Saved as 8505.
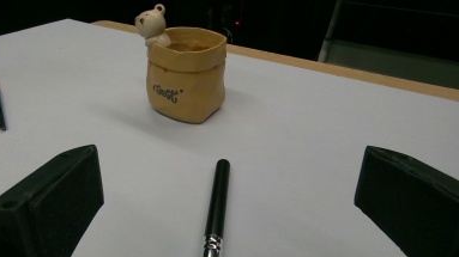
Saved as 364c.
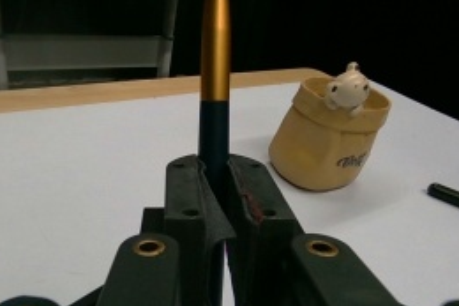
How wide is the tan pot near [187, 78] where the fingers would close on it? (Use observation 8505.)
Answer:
7.5 cm
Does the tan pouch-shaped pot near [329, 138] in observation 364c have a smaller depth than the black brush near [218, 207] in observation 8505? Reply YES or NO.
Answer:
NO
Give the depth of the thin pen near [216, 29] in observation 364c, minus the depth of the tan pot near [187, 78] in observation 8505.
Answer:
-15.6 cm
